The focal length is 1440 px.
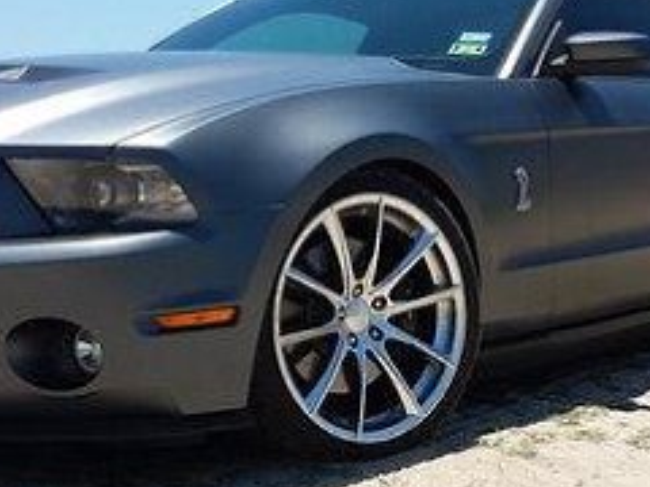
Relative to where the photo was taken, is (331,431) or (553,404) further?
(553,404)

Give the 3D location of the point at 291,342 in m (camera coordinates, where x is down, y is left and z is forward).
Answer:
(0.25, 0.08, 3.61)

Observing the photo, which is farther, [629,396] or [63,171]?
[629,396]

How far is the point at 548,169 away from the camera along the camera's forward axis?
14.1 feet

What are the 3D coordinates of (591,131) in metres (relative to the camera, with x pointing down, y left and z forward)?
(-0.35, -0.84, 4.47)

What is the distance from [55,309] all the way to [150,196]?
0.34 metres

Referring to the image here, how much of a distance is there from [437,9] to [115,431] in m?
1.93

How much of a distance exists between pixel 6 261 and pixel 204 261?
44cm

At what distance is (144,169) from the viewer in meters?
3.36

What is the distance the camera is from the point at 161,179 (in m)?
3.37

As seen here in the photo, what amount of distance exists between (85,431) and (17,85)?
893 millimetres

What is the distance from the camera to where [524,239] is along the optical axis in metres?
4.20

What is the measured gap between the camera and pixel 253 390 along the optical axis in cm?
353

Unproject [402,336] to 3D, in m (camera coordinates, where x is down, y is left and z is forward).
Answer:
(0.25, -0.21, 3.84)

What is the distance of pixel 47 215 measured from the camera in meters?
3.36

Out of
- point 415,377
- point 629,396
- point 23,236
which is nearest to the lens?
point 23,236

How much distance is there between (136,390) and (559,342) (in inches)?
61.9

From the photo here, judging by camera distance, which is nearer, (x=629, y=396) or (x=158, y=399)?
(x=158, y=399)

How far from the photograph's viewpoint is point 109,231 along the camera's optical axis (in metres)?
3.35

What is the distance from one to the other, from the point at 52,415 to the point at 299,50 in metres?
1.74

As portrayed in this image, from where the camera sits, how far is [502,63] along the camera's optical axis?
4305 millimetres

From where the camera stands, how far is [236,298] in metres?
3.42

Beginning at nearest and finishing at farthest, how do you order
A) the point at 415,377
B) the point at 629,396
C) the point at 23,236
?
the point at 23,236 → the point at 415,377 → the point at 629,396
